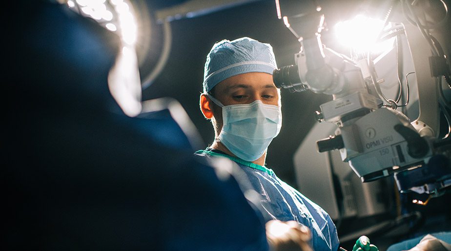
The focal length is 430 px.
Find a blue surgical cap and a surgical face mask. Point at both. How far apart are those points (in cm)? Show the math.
Blue surgical cap: pixel (236, 60), depth ≈ 111.8 cm
Surgical face mask: pixel (249, 128), depth ≈ 106.7 cm
Difference across the image ≈ 17.9 cm
Depth difference = 111.8 - 106.7 = 5.1 cm
Distance = √(difference across the image² + depth difference²) = √(17.9² + 5.1²) = 18.6 cm
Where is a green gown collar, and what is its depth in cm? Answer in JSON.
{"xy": [237, 160], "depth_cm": 106.1}
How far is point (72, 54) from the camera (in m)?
0.501
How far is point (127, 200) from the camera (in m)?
0.494
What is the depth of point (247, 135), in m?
1.070
